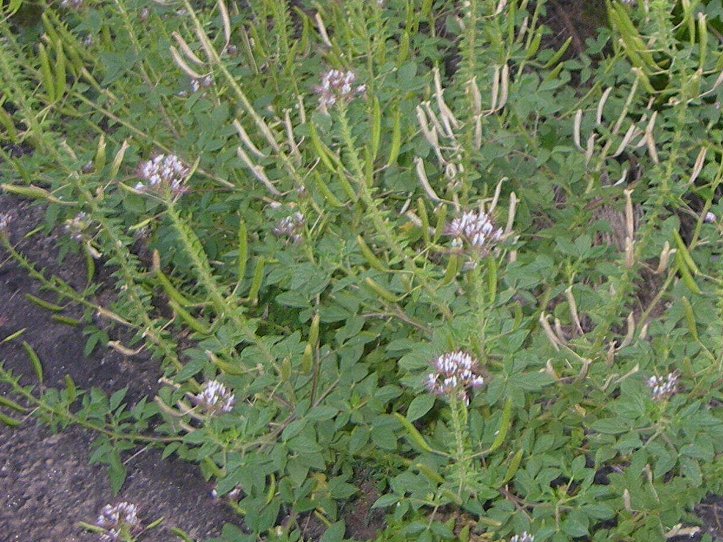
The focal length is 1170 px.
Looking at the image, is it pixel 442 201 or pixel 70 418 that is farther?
pixel 70 418

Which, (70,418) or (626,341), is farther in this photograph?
(70,418)

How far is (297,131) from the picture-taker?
2.16m

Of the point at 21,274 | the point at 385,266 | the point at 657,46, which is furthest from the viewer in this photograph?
the point at 21,274

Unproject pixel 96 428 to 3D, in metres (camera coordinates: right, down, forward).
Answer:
(-0.47, 0.28, 2.19)

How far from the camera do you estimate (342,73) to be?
5.42 ft

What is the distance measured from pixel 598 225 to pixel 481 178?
24 cm

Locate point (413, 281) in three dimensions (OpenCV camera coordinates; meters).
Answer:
(0.08, 0.01, 1.74)

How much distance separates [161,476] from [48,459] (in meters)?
0.24

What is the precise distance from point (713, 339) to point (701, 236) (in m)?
0.40

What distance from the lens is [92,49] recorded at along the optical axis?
8.60 ft

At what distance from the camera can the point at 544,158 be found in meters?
2.25

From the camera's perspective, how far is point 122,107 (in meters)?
2.42

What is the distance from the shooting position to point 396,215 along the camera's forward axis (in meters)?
2.03

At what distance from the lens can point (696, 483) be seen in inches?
65.4

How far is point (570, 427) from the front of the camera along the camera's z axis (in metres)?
1.98

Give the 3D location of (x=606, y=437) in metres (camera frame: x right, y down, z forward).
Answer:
(0.39, 0.26, 1.85)

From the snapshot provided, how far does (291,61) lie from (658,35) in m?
0.72

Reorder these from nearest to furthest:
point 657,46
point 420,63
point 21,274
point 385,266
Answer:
point 385,266 < point 657,46 < point 420,63 < point 21,274

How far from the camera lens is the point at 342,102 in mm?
1602

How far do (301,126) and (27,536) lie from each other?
3.03ft

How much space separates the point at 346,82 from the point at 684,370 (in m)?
0.72

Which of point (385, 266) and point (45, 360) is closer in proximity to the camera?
point (385, 266)
